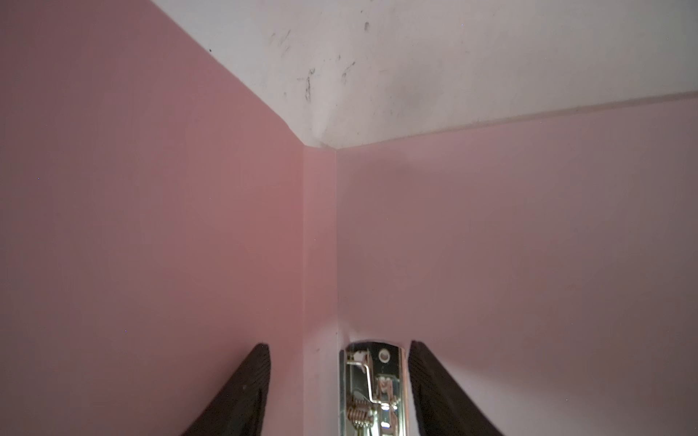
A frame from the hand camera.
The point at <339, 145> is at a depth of 5.9 inches.
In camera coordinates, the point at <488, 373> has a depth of 4.5 inches.
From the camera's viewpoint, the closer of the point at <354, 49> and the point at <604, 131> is the point at <604, 131>.
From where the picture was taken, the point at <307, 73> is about 6.5 inches away.
